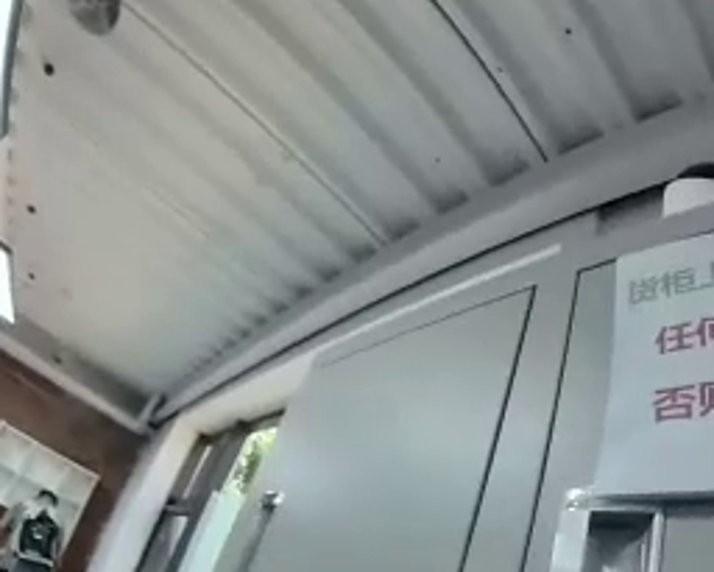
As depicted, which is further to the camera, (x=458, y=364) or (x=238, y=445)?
(x=238, y=445)

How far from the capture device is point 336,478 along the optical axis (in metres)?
0.271

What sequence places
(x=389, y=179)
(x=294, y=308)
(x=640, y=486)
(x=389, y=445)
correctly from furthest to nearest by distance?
(x=294, y=308) → (x=389, y=179) → (x=389, y=445) → (x=640, y=486)

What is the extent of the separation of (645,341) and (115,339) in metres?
4.139

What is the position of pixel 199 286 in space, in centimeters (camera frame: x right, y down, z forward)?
(-91.8, -2.8, 257.5)

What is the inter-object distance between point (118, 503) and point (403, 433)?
459.5 centimetres

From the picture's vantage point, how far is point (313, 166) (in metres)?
1.692

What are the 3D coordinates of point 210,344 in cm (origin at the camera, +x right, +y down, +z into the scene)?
(-105.0, 37.6, 307.0)

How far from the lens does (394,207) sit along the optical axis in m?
1.673

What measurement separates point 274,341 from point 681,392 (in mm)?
2221

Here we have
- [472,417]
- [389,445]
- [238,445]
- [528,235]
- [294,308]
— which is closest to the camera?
[472,417]

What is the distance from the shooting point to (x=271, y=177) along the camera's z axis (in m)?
1.807

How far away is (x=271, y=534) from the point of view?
28.6 cm

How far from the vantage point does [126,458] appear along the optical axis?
403.8 centimetres

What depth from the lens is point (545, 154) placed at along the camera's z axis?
1277 mm

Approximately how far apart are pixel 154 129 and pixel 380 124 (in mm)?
992

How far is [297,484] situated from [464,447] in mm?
167

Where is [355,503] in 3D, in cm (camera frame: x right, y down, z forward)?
(-0.5, 12.9, 23.4)

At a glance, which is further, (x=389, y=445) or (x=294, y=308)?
(x=294, y=308)

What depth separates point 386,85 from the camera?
53.93 inches

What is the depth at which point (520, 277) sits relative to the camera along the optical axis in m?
0.280

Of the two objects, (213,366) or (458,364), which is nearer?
(458,364)

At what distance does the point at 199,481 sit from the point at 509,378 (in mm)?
3585
